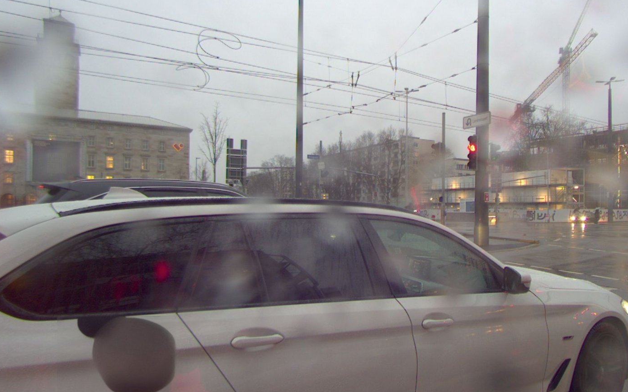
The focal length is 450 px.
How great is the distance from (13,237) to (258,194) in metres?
1.07

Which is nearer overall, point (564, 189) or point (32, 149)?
point (32, 149)

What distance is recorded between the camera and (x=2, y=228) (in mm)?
1725

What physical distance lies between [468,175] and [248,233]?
13.5 m

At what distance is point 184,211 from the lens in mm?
2032

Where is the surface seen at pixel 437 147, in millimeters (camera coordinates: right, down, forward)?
(4412, -1653, 15571)

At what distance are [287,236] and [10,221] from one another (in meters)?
1.12

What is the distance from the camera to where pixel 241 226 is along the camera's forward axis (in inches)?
85.5

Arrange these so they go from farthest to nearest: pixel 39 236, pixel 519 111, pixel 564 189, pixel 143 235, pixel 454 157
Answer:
pixel 564 189 > pixel 454 157 > pixel 519 111 > pixel 143 235 > pixel 39 236

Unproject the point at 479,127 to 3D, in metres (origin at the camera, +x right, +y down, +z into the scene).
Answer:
(5.44, -2.18, 14.33)

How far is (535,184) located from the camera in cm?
7416

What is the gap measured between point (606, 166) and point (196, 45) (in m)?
52.7

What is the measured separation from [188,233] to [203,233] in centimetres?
8

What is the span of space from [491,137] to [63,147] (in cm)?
4753

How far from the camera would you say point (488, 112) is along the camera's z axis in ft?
45.8

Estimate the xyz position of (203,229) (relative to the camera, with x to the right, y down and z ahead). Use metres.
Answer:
(-0.50, 0.15, 2.08)

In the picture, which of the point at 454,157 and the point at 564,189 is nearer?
the point at 454,157

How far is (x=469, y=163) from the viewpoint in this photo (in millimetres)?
14620

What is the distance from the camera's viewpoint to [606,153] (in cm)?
4463

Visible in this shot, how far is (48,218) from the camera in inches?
71.1

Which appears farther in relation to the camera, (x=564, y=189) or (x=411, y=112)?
(x=564, y=189)

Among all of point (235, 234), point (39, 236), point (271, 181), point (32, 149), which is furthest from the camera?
point (32, 149)

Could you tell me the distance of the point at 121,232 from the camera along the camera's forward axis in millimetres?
1991
